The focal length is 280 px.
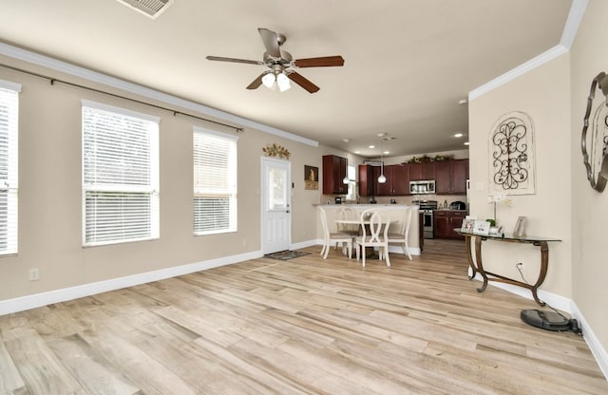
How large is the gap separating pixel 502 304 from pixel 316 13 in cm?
336

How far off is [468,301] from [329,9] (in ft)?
10.4

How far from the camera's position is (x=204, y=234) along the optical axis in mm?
4641

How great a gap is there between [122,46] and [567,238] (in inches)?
191

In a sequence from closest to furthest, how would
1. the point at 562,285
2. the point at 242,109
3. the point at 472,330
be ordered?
the point at 472,330
the point at 562,285
the point at 242,109

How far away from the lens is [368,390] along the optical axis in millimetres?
1628

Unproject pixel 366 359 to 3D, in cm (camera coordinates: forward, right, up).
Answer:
(196, 43, -113)

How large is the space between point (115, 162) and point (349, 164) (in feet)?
21.8

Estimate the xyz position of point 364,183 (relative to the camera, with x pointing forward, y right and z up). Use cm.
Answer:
(926, 199, 45)

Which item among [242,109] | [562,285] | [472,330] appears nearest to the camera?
[472,330]

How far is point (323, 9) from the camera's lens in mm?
2254

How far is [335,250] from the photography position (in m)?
6.48

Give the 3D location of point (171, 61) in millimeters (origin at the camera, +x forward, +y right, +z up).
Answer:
(3104, -1465, 1507)

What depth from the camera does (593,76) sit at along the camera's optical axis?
211cm

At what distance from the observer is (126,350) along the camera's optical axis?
2090mm

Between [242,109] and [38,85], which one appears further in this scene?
[242,109]

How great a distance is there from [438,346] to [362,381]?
0.77 m

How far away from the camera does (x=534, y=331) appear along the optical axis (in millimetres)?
2338

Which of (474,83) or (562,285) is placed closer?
(562,285)

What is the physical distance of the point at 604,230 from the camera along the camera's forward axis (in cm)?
187

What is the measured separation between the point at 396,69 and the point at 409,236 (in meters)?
3.68

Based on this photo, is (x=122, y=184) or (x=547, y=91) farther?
(x=122, y=184)

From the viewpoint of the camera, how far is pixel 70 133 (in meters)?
3.21
